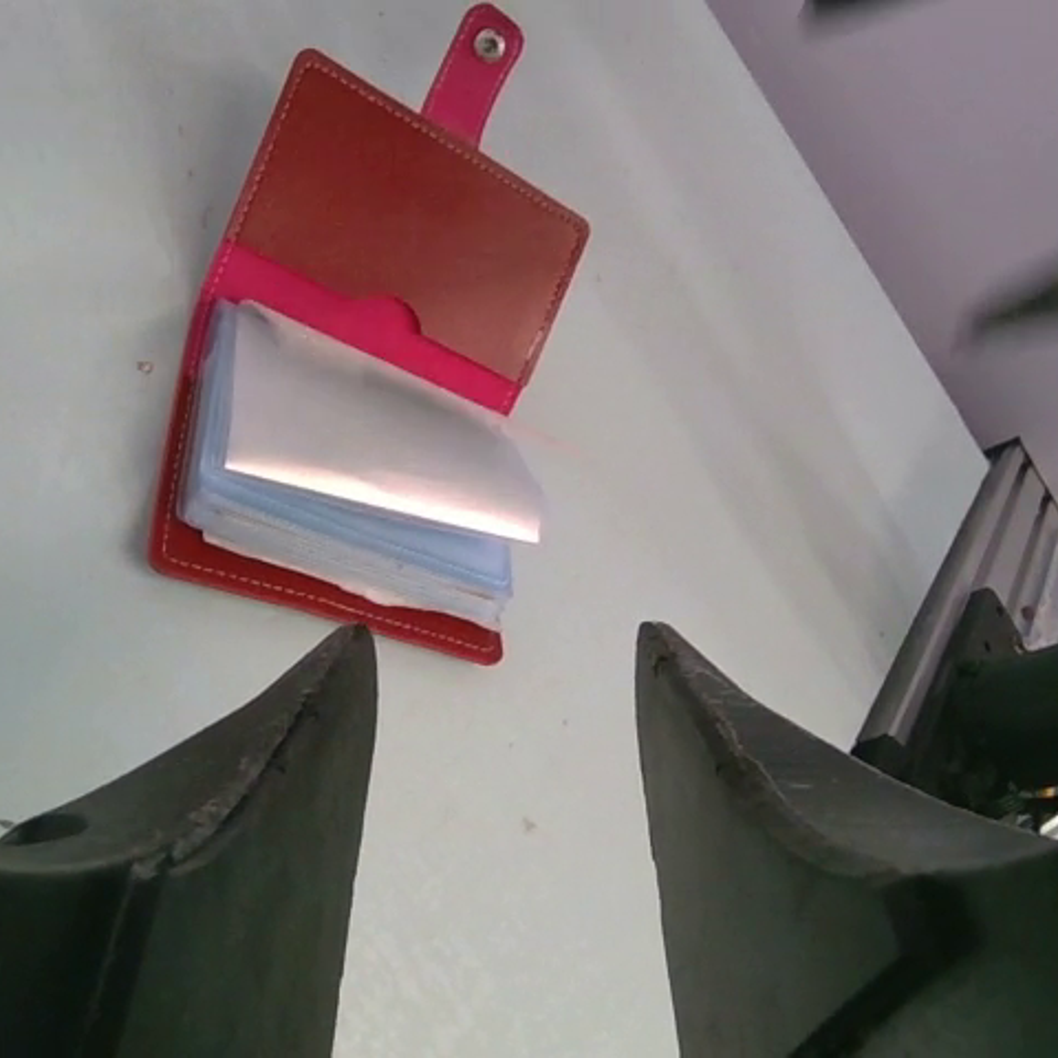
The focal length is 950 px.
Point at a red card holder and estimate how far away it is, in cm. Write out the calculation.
Position in the image: (395, 241)
Edges: (208, 278), (540, 345)
Apparent size = sqrt((540 - 208)^2 + (345 - 278)^2) = 339 px
Physical size ≈ 10.3 cm
Distance = focal length * physical size / apparent size = 950 * 10.3 / 339 = 28.9 cm
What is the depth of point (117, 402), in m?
0.235
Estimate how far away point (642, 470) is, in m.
0.373
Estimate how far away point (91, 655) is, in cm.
20.7
